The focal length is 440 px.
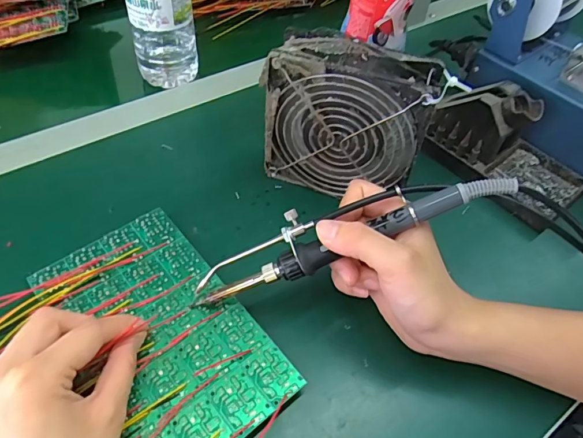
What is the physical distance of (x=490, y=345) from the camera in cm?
25.8

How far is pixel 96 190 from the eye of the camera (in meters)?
0.37

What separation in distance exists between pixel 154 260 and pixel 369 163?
17.7cm

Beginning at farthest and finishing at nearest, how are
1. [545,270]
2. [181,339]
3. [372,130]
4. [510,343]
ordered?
[545,270], [372,130], [181,339], [510,343]

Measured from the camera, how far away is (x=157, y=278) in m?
0.31

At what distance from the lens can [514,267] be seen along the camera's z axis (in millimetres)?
373

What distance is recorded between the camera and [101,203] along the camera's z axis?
36.4cm

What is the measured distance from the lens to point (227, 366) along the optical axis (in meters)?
0.27

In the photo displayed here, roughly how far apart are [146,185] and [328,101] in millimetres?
176

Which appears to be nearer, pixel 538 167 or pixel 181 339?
pixel 181 339

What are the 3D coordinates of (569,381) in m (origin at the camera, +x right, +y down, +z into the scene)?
(0.167, 0.097, 0.265)

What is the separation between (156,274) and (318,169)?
15.3 centimetres

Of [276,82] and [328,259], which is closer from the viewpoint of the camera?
[328,259]

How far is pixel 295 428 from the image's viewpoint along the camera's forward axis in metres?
0.27

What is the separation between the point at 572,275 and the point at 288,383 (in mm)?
238

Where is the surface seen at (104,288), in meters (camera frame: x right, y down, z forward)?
(-0.128, 0.047, 0.301)

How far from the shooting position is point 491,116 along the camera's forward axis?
1.219 feet

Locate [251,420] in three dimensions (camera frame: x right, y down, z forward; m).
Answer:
(-0.023, 0.116, 0.254)

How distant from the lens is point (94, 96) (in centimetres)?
58.5

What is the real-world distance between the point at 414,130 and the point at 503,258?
0.15 m

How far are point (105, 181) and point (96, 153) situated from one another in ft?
0.12

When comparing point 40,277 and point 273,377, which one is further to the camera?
point 40,277

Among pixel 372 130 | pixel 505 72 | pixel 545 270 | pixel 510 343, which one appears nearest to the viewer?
pixel 510 343
